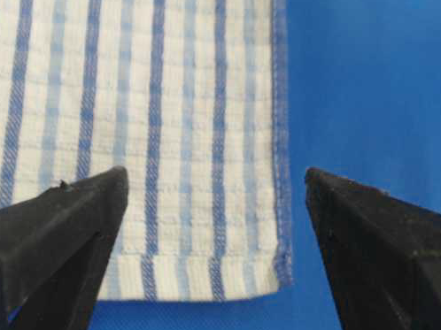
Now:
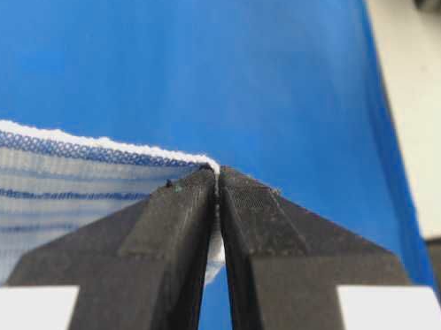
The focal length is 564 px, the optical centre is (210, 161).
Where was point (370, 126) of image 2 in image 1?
out of view
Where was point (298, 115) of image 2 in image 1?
out of view
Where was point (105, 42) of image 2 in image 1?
out of view
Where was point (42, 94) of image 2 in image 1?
out of view
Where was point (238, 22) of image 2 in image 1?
out of view
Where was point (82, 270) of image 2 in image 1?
on the gripper
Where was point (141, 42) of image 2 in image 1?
out of view
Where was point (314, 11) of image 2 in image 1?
out of view
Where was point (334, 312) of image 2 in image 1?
on the gripper
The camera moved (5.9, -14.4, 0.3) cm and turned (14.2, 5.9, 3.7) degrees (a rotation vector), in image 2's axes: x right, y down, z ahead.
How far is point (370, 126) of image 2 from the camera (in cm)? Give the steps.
Match in image 1: out of view, so can't triangulate
Depth ≈ 42.8 cm
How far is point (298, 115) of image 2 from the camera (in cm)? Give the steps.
Match in image 1: out of view, so can't triangulate
Depth ≈ 41.1 cm
